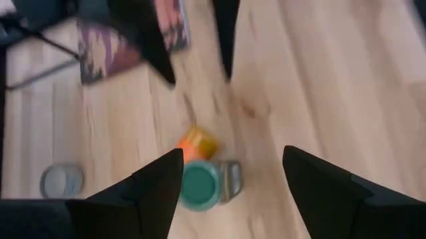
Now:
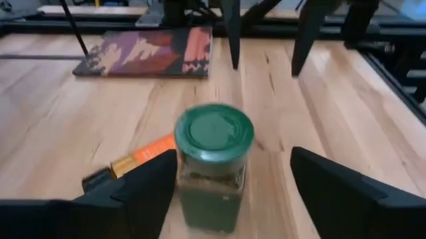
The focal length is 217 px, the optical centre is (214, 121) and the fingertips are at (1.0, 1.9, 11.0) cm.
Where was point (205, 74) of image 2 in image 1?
[185, 42]
